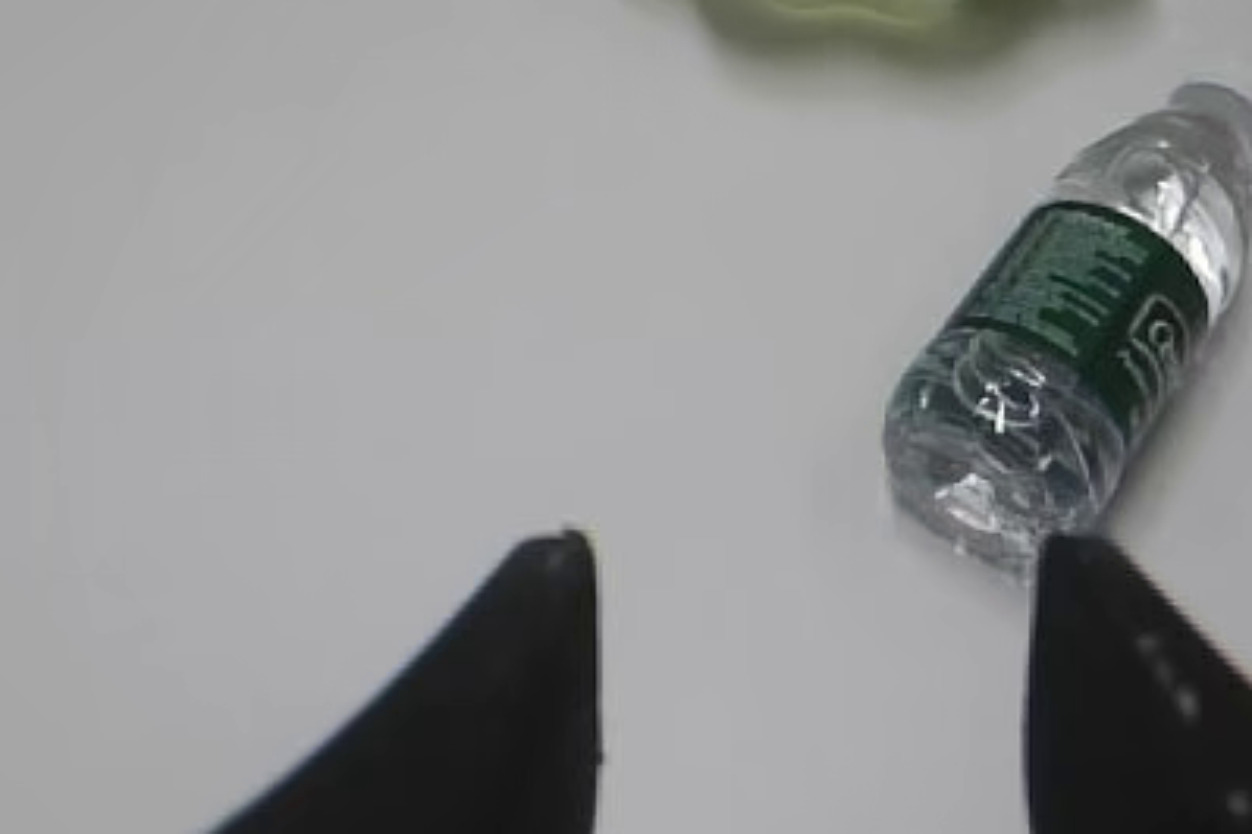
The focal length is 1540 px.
object width the bottle at column 1021, row 412:
56 mm
